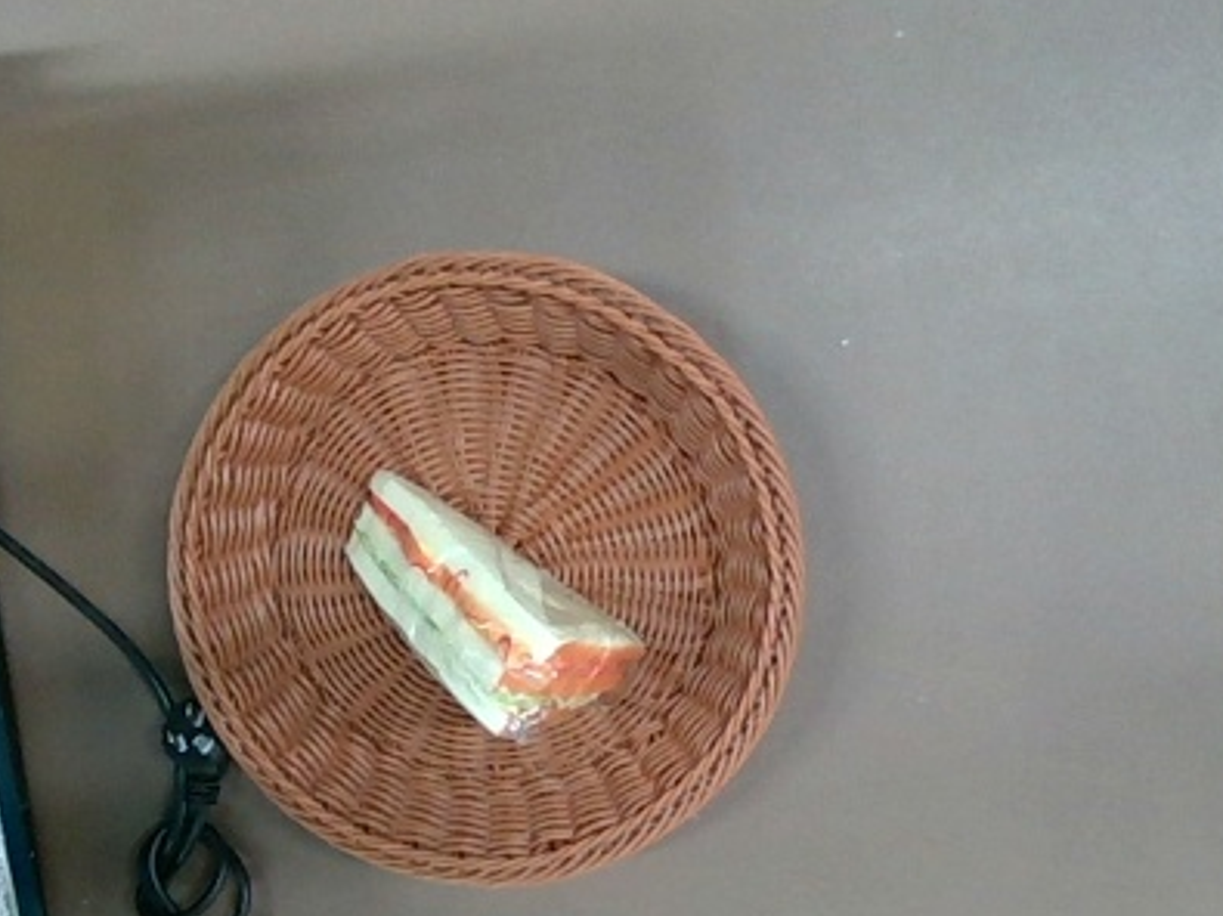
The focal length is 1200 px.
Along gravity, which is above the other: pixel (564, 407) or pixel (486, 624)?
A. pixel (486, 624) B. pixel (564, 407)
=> A. pixel (486, 624)
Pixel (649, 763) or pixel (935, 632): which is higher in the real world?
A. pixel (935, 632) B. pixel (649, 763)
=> B. pixel (649, 763)
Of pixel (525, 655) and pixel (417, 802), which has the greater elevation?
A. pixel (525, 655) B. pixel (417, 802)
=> A. pixel (525, 655)
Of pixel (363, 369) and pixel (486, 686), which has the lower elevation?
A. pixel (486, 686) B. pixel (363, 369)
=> B. pixel (363, 369)
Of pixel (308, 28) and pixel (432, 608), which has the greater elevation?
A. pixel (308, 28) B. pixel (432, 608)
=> B. pixel (432, 608)
